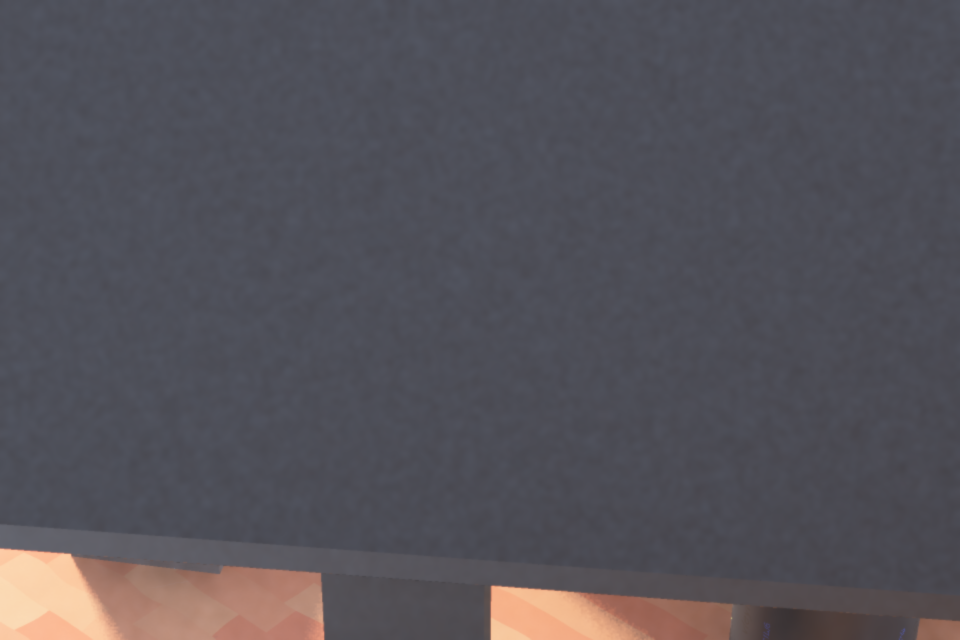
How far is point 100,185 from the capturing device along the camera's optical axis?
0.572 meters

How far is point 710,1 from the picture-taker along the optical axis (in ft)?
1.709

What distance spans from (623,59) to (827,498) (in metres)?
0.161

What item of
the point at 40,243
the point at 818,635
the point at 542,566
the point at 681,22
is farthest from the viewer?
the point at 818,635

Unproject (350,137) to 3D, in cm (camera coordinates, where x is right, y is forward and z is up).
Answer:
(-3.7, 55.5, 5.1)

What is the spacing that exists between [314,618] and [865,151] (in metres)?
0.382

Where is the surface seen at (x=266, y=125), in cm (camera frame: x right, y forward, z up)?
(-6.0, 55.6, 5.5)

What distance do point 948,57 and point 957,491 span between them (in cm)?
14.6

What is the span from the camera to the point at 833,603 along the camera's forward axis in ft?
2.065

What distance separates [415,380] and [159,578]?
0.296 metres

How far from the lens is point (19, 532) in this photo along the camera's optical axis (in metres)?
0.650

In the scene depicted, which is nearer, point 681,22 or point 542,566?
point 681,22

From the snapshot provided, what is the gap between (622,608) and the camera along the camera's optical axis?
33.01 inches

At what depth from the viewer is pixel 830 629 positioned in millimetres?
745

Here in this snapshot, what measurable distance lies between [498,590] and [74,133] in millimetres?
353

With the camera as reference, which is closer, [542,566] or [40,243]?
[40,243]

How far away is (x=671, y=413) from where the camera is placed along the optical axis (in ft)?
1.952

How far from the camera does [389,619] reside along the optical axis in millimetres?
667

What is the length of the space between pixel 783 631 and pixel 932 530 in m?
0.158

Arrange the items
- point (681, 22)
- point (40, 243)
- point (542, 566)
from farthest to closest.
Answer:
point (542, 566) > point (40, 243) > point (681, 22)

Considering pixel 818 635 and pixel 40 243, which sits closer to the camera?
pixel 40 243

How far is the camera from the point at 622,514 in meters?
0.618

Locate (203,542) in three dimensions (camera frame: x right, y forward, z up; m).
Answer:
(-0.090, 0.644, -0.073)
